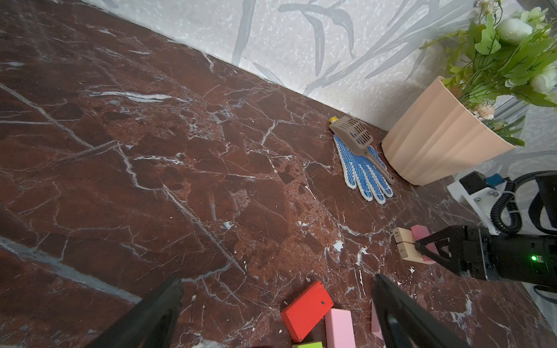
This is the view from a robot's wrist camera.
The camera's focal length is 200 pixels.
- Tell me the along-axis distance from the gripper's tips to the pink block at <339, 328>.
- 2.5 inches
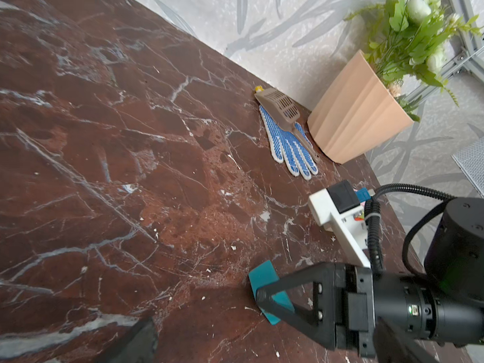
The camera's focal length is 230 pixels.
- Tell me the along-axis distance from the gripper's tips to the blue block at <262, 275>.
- 5.0 inches
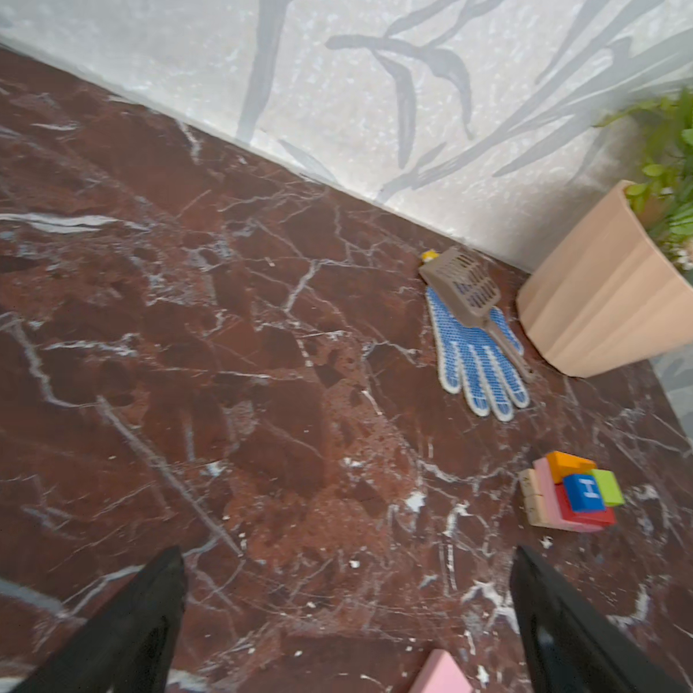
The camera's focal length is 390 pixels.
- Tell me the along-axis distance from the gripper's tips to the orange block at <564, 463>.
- 9.3 inches
